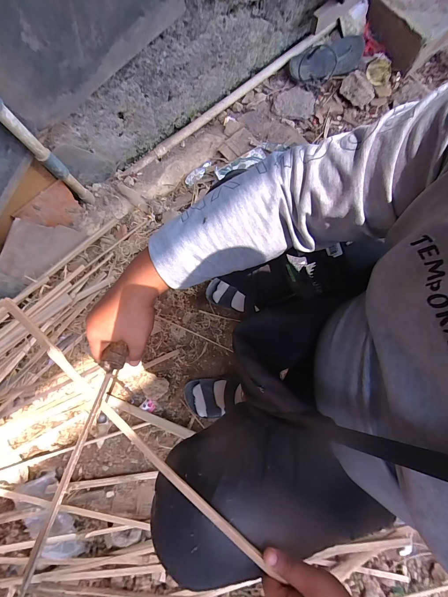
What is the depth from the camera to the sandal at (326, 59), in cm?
91.5
